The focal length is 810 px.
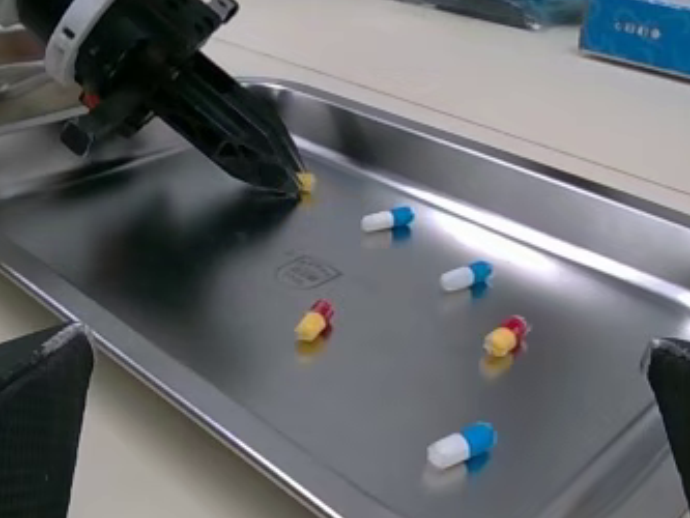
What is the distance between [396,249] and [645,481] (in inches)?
6.29

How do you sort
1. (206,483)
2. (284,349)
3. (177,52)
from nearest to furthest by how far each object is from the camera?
(206,483)
(284,349)
(177,52)

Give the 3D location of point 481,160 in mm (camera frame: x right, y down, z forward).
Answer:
(60, -43, 363)

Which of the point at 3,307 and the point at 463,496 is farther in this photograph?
the point at 3,307

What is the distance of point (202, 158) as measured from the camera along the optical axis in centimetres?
40.4

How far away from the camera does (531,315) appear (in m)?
0.295

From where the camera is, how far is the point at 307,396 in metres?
0.247

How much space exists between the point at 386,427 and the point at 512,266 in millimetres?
116

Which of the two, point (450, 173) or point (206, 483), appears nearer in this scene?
point (206, 483)

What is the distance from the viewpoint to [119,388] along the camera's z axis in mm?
245

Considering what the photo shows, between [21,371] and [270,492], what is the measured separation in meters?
0.141

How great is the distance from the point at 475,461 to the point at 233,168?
191 mm

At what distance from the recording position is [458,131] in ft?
1.609

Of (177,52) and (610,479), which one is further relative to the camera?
(177,52)

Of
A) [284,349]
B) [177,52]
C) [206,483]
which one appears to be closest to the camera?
[206,483]

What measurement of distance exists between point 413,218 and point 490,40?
371 mm

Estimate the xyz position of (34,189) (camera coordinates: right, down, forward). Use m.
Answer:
(-0.139, -0.031, 0.356)

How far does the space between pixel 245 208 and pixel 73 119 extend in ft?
0.288

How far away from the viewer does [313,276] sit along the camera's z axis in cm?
31.1

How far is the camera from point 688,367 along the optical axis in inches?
3.71

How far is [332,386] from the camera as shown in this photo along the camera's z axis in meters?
0.253

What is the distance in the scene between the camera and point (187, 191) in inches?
14.57

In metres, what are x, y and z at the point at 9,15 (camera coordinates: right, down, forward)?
(-0.145, -0.104, 0.346)
